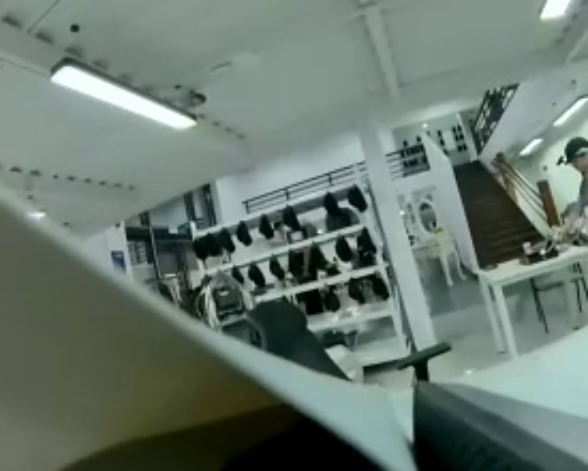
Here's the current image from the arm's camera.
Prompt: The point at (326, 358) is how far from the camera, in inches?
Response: 50.7 in.

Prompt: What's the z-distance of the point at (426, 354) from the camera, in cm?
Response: 121.6 cm.

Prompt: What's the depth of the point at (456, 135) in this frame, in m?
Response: 4.942 m.

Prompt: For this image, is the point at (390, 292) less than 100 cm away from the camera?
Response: No.

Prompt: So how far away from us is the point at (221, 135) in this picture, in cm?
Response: 359.9 cm.

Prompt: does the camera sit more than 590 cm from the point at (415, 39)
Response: No.

